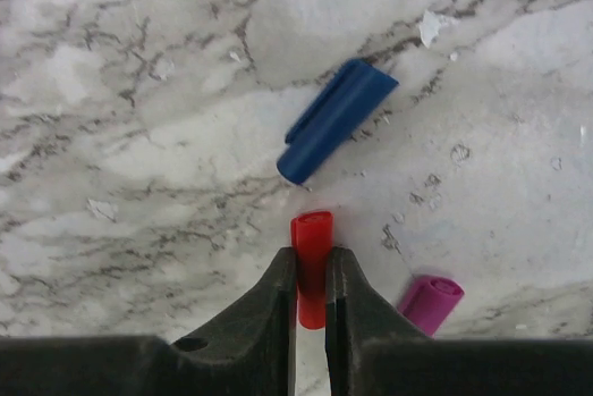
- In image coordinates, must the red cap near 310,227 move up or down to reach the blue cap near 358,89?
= up
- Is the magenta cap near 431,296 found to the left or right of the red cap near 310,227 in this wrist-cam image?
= right
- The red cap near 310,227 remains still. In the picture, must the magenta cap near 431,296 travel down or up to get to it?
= up
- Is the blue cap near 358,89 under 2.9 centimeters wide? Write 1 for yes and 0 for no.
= 1
